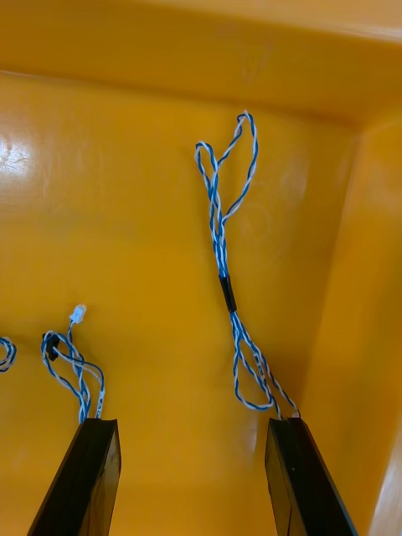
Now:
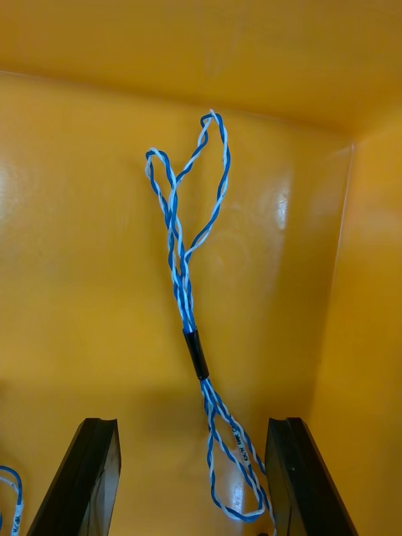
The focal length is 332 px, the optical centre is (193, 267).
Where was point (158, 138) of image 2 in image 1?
[205, 132]
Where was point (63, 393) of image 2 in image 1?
[132, 317]
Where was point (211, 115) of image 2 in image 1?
[245, 115]
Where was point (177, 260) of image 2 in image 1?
[216, 224]
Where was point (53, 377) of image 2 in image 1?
[126, 305]
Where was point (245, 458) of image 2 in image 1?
[261, 373]
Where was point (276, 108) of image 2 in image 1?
[296, 108]
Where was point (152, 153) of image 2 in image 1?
[200, 145]
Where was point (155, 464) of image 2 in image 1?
[195, 372]
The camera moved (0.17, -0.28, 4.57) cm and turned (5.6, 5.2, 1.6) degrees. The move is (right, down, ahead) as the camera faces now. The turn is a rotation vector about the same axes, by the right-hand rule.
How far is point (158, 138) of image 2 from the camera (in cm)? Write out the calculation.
Same point in image 1: (205, 132)
Lens distortion: small
Without the rotation = (205, 132) rotated by (-5.6, -5.2, -1.6) degrees = (172, 168)
Shift in y = 168 - 138 = 30 px
Pixels from centre = 168 - 267 = -99 px
Depth = (focal length * move down - pixels from centre * move ahead) / shift = (332 * (-0.28) - (-99) * 4.57) / 30 = (-92.96 - (-452.43)) / 30 = 359.47 / 30 = 12.0 cm
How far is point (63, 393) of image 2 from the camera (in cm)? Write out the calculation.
Same point in image 1: (132, 317)
Lens distortion: small
Without the rotation = (132, 317) rotated by (-5.6, -5.2, -1.6) degrees = (101, 354)
Shift in y = 354 - 393 = -39 px
Pixels from centre = 354 - 267 = 87 px
Depth = (focal length * move down - pixels from centre * move ahead) / shift = (332 * (-0.28) - 87 * 4.57) / (-39) = (-92.96 - 397.59) / (-39) = -490.55 / (-39) = 12.6 cm
